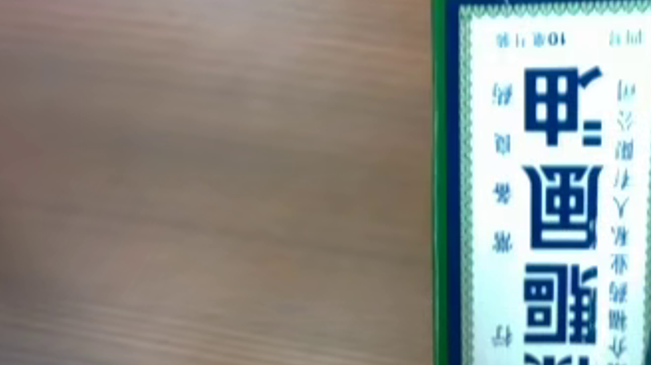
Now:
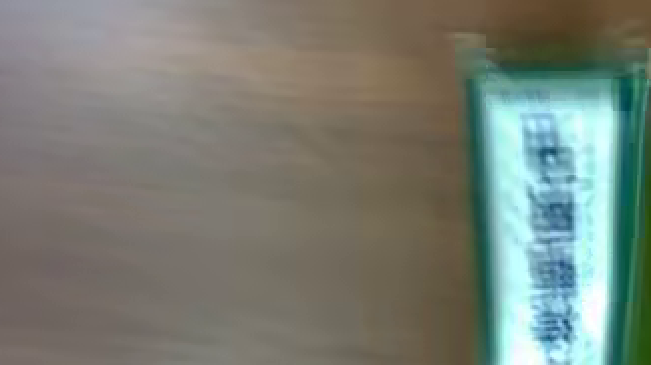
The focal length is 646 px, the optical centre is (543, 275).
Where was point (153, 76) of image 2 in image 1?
hidden
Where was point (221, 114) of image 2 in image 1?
hidden
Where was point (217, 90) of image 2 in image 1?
hidden
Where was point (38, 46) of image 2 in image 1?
[391, 52]
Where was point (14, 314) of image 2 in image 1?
[344, 203]
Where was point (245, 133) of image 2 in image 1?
hidden
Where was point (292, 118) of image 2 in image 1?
hidden
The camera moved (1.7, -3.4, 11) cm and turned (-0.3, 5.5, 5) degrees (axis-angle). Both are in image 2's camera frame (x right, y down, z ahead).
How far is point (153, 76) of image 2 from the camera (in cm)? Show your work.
Same point in image 1: hidden, so can't triangulate
Depth by eye: about 14.1 cm
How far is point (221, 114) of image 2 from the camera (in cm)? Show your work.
Same point in image 1: hidden, so can't triangulate
Depth by eye: about 14.4 cm
